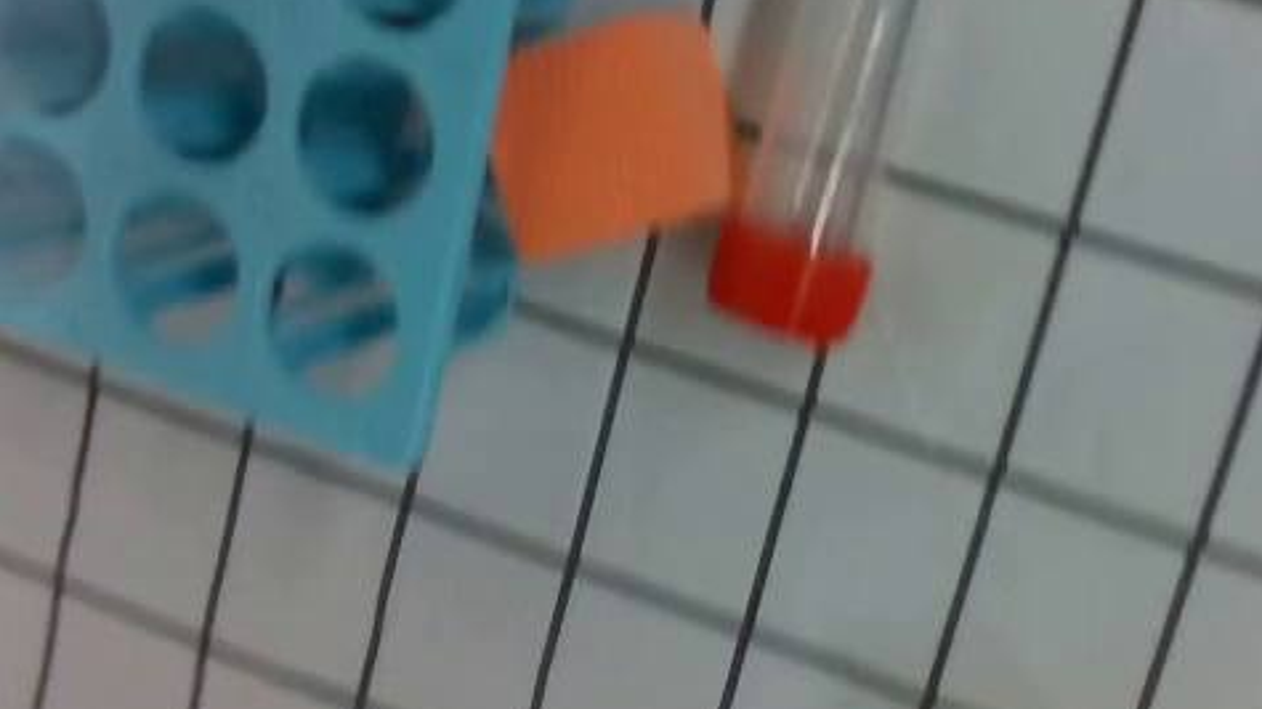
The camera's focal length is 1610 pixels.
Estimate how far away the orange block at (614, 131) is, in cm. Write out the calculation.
Real size ~ 4.5 cm
Edge pixels: (495, 164), (726, 101)
Size in the image = sqrt((726 - 495)**2 + (164 - 101)**2) = 239 px
Distance = focal length * real size / size in the image = 1610 * 4.5 / 239 = 30.3 cm
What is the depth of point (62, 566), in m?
0.362
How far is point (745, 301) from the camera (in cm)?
29.3
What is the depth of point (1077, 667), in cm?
30.5
